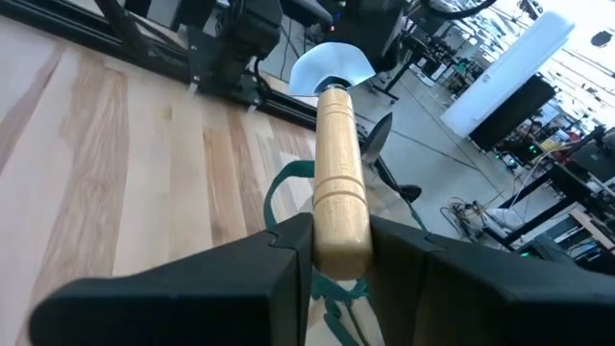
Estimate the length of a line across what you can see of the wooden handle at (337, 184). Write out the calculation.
Physical size ≈ 1.5 cm
Edge pixels: (316, 184), (363, 184)
Size in the image = 363 − 316 = 47 px
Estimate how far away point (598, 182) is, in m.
2.80
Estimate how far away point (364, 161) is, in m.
0.33
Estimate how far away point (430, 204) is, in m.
3.21
